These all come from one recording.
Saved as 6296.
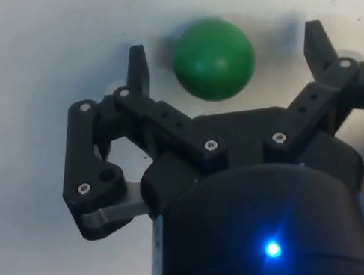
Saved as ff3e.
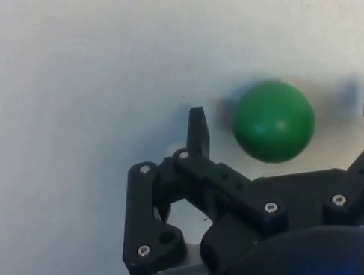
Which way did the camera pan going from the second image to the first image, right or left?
right

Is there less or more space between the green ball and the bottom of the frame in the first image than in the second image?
more

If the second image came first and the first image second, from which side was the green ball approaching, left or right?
right

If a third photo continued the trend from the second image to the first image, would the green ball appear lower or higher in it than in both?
higher

